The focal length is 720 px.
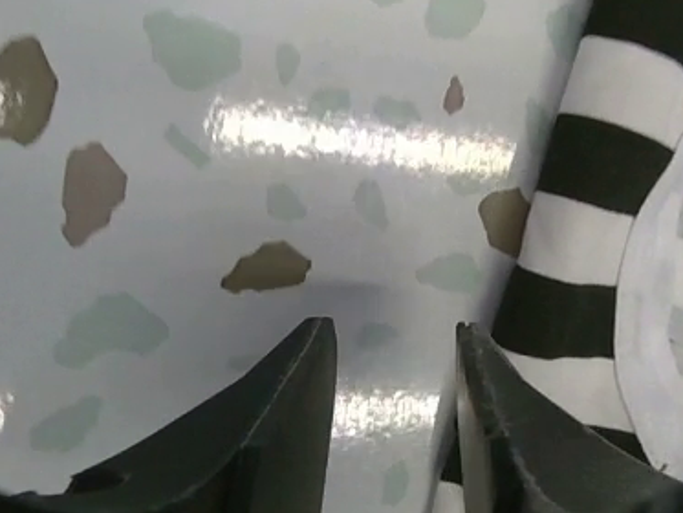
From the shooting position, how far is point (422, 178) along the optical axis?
0.553 ft

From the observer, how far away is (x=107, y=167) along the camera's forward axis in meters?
0.152

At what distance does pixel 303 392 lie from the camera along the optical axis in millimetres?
105

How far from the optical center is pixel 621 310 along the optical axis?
0.187 meters

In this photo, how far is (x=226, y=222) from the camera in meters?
0.160

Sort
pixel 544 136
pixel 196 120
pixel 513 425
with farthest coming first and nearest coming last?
pixel 544 136 > pixel 196 120 > pixel 513 425

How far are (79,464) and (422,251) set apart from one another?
0.288 ft

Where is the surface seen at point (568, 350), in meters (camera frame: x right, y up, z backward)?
(0.057, -0.024, -0.176)

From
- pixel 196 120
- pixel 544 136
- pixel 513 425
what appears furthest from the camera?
pixel 544 136

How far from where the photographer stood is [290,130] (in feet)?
0.522

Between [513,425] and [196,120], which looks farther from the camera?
[196,120]

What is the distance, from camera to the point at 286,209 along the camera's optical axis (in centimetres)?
16.2

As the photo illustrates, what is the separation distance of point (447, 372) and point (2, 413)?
98 mm

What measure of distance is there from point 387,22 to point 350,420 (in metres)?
0.094

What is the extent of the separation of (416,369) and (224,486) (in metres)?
0.110

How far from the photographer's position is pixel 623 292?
0.185 m

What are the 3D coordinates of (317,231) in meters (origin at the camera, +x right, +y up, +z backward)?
(-0.005, 0.006, -0.165)

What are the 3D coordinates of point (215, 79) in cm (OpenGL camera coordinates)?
(-2.6, 3.7, -15.3)

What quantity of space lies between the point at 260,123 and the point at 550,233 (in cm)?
7.2

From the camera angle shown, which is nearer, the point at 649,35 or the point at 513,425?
the point at 513,425

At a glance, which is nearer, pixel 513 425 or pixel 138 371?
pixel 513 425

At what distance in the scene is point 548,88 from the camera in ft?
0.564

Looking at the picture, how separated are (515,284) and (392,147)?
0.146 ft
